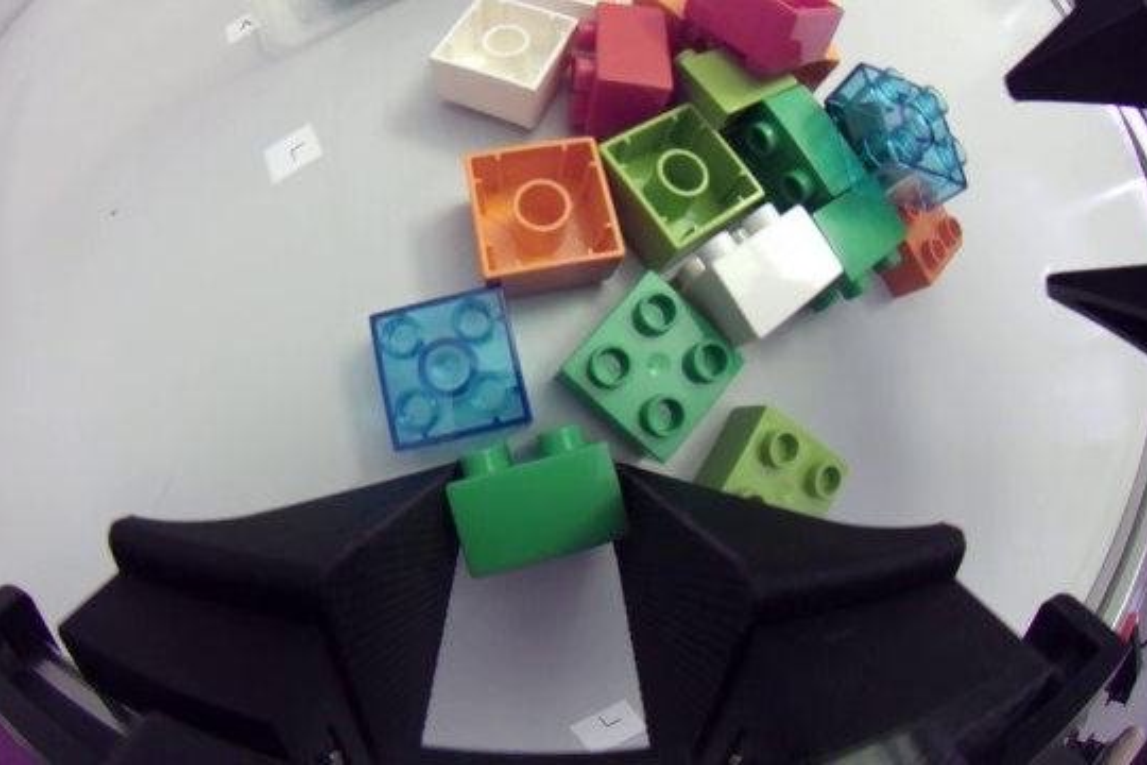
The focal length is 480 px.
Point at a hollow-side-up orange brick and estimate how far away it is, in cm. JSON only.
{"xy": [540, 209], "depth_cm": 11.2}
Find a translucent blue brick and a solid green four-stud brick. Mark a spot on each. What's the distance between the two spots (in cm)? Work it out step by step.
Translucent blue brick: at (444, 366), depth ≈ 10.3 cm
Solid green four-stud brick: at (653, 364), depth ≈ 10.4 cm
Difference in the image plane ≈ 4.6 cm
Depth difference = 10.4 − 10.3 = 0.1 cm
Distance = √(difference in the image plane² + depth difference²) = √(4.6² + 0.1²) = 4.6 cm
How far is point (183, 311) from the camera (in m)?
0.121
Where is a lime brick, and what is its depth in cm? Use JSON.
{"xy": [774, 460], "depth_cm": 9.9}
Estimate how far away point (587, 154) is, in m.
0.109
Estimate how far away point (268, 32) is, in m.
0.138
